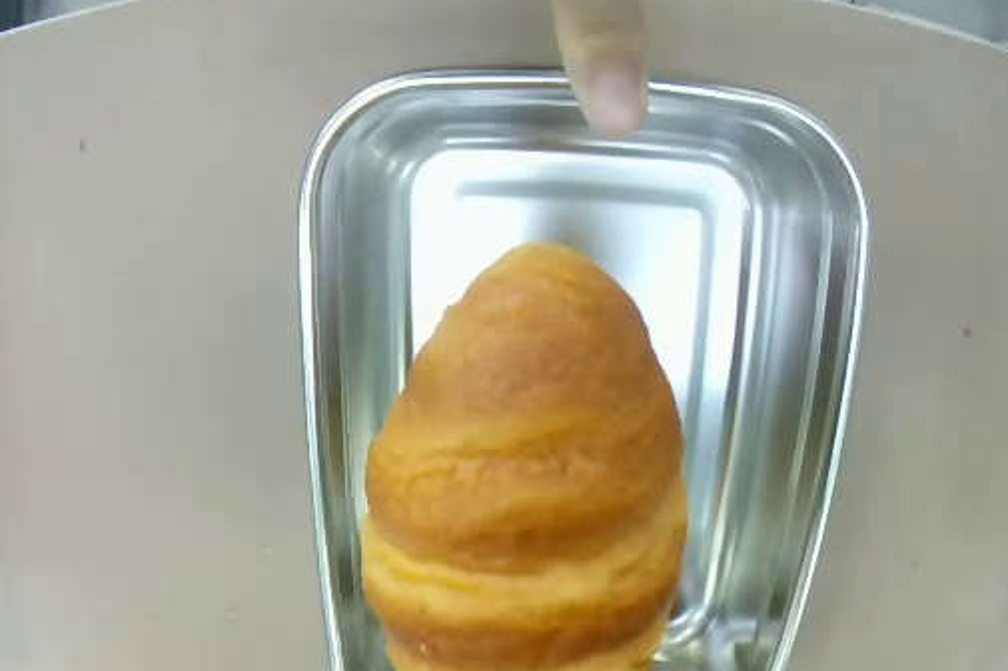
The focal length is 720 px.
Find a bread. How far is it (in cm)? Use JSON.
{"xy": [525, 528], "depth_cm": 9.0}
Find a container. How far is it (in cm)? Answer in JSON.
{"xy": [725, 212], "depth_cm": 19.1}
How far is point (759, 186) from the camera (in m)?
0.181
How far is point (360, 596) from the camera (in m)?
0.199
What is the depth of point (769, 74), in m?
0.178
